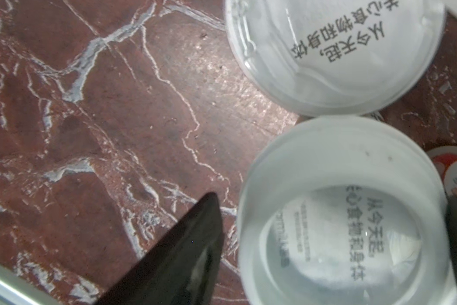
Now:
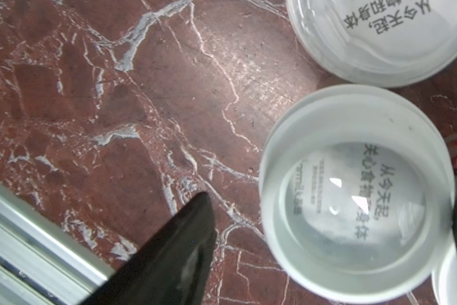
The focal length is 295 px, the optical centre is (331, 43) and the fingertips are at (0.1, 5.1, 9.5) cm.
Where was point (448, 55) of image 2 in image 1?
[406, 82]
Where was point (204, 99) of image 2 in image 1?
[163, 128]
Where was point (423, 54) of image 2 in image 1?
[381, 82]
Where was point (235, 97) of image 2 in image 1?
[195, 124]
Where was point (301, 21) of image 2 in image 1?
[244, 52]
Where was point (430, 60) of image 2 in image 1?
[390, 87]
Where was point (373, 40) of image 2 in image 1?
[326, 68]
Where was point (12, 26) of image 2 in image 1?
out of view
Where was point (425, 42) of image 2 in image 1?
[382, 69]
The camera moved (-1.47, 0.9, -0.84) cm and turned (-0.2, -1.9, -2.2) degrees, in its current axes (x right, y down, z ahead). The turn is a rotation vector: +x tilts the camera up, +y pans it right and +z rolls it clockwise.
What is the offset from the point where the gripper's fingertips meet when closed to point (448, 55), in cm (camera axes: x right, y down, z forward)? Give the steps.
Match in image 1: (406, 82)
Lens distortion: small
Without the rotation = (406, 82) rotated by (0.2, 1.9, 2.2) degrees = (415, 84)
Shift in x = 415 - 448 = -33 px
Pixels from centre = 415 - 331 = 84 px
Depth = (focal length * move right - pixels from centre * move ahead) / shift = (295 * (-1.47) - 84 * (-0.84)) / (-33) = (-433.65 - (-70.56)) / (-33) = -363.09 / (-33) = 11.0 cm
Right of the camera = (x - centre x) * depth / focal length = (448 - 331) * 11.0 / 295 = 4.4 cm
Down from the camera = (y - centre y) * depth / focal length = (55 - 43) * 11.0 / 295 = 0.4 cm
Offset = (right, down, depth) - fingertips = (4.4, 0.4, 11.0) - (0.1, 5.1, 9.5) = (4.3, -4.7, 1.5) cm
Would the fingertips close on that exact spot? no
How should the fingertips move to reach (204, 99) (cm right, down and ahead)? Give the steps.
Match in image 1: (163, 128)
Lens distortion: small
Without the rotation = (163, 128) rotated by (0.2, 1.9, 2.2) degrees = (173, 119)
Shift in x = 173 - 204 = -31 px
Pixels from centre = 173 - 331 = -158 px
Depth = (focal length * move right - pixels from centre * move ahead) / shift = (295 * (-1.47) - (-158) * (-0.84)) / (-31) = (-433.65 - 132.72) / (-31) = -566.37 / (-31) = 18.3 cm
Right of the camera: about -7.8 cm
Down from the camera: about 3.3 cm
Offset = (right, down, depth) - fingertips = (-7.8, 3.3, 18.3) - (0.1, 5.1, 9.5) = (-7.9, -1.8, 8.8) cm
Would the fingertips close on that exact spot? no
